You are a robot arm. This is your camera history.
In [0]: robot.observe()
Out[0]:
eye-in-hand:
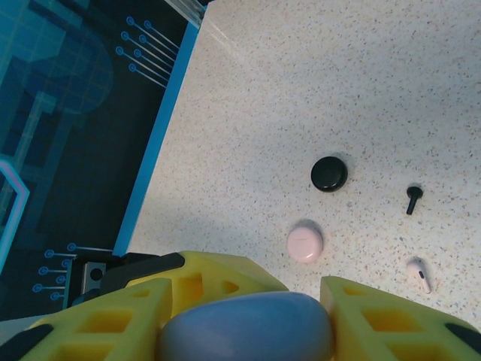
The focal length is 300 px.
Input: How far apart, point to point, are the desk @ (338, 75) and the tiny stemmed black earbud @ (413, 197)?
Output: 0.216 meters
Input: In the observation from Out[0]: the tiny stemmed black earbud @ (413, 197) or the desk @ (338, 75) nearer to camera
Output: the tiny stemmed black earbud
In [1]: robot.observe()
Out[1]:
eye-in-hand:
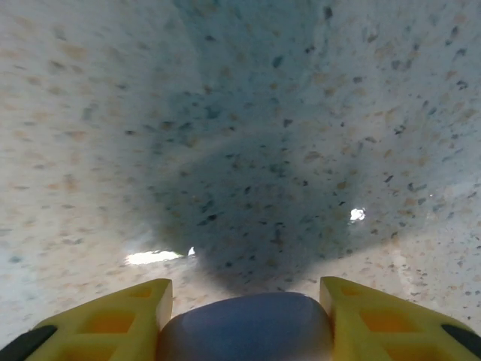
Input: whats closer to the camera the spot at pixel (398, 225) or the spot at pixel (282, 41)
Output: the spot at pixel (282, 41)
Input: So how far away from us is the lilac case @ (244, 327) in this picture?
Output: 0.070 meters
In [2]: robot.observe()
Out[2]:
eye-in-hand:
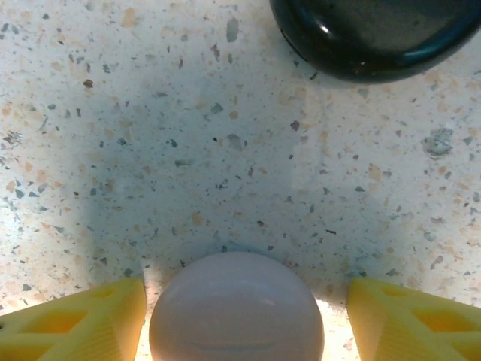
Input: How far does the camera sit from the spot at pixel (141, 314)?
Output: 0.092 meters
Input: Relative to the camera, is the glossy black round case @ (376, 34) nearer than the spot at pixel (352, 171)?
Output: yes
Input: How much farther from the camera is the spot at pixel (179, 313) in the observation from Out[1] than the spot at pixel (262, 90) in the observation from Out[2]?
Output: 0.037 meters
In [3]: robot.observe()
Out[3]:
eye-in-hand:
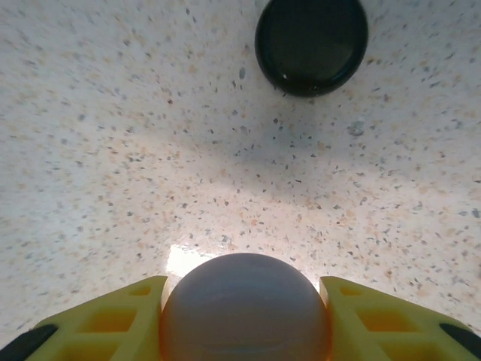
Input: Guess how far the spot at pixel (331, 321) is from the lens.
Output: 0.078 meters
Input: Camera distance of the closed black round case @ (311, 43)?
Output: 0.124 meters
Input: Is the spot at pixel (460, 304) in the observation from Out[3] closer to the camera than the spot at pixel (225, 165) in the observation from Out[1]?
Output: no
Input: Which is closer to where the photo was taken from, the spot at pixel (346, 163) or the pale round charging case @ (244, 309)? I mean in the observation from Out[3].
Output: the pale round charging case @ (244, 309)
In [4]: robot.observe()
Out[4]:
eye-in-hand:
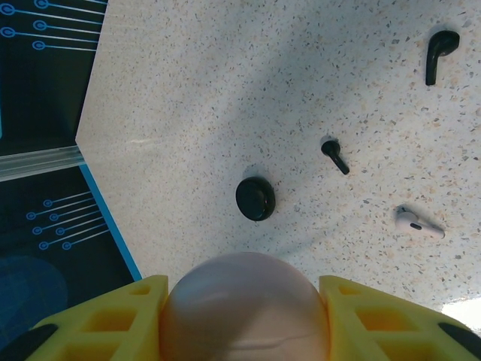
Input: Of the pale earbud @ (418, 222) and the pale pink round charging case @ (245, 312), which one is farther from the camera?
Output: the pale earbud
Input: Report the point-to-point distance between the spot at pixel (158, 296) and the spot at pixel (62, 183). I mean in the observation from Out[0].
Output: 0.641 meters
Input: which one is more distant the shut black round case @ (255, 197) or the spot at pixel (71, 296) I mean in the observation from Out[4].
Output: the spot at pixel (71, 296)
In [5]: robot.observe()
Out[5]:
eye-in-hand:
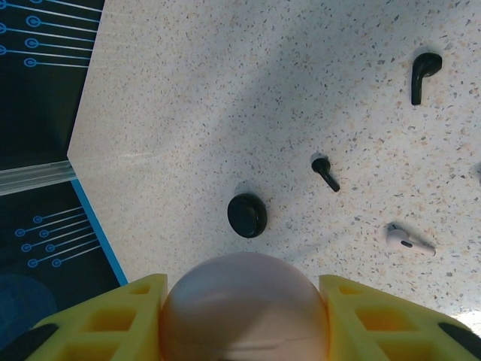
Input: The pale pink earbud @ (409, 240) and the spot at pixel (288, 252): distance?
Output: 0.123 meters
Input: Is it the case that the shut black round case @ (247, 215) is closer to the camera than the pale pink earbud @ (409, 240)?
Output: no
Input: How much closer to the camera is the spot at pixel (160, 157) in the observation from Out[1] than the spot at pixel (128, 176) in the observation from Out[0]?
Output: 0.634 meters
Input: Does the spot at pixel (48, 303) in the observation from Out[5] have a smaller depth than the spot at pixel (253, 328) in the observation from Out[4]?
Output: no
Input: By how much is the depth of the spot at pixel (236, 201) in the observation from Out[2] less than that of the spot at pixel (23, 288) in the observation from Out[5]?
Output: 0.496 meters
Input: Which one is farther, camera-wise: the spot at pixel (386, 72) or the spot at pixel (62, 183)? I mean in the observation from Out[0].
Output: the spot at pixel (62, 183)
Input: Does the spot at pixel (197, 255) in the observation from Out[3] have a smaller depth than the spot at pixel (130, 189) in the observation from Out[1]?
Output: no
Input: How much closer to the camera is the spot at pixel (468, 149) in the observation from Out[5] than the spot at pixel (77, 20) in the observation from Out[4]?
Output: 0.268 meters
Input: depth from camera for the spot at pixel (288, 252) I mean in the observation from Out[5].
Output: 0.309 meters
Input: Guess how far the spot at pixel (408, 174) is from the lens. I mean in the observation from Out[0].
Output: 0.345 meters
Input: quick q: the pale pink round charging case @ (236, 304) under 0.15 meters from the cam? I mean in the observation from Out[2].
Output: yes
